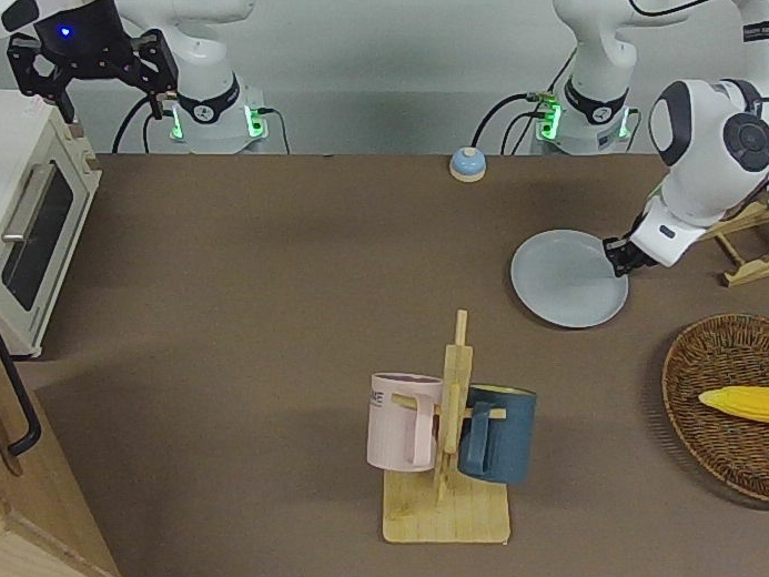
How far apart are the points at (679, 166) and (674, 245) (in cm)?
10.2
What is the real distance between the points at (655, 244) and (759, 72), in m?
0.258
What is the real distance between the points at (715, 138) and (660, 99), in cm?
11.5
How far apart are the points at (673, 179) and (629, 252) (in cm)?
16.1
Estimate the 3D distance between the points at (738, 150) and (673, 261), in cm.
16.7
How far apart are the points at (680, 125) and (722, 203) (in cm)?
10.8
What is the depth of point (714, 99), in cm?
82.5
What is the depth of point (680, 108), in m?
0.838
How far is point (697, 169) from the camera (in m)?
0.813
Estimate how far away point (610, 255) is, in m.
1.004
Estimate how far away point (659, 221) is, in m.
0.889
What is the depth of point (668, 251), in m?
0.880
